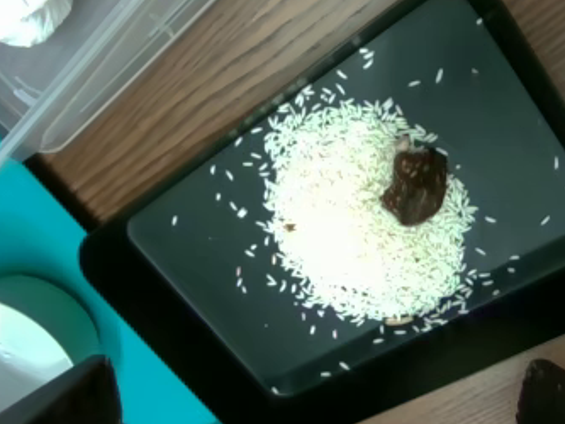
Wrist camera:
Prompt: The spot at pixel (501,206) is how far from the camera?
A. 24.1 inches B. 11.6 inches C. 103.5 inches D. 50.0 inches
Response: B.

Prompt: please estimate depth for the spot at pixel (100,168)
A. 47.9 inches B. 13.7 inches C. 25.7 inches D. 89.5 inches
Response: B.

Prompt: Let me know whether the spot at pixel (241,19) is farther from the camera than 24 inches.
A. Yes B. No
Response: B.

